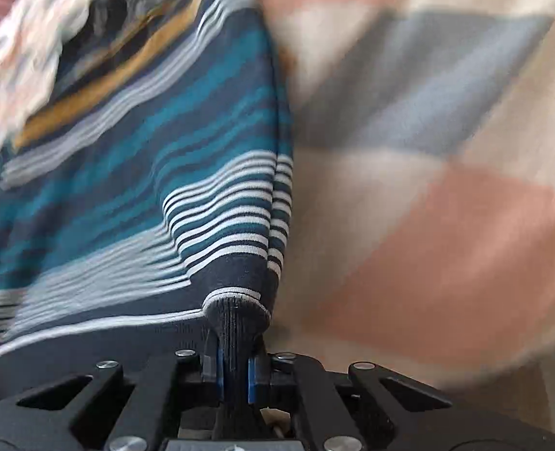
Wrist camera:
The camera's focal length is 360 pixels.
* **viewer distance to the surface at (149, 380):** 7.8 cm
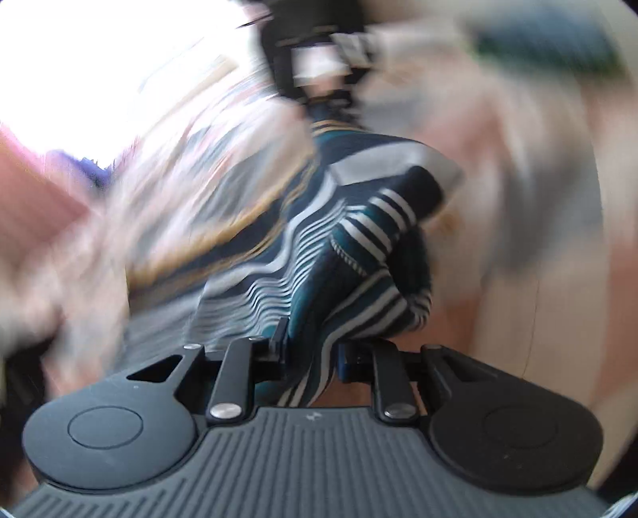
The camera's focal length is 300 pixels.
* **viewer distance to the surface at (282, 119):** 51.9 cm
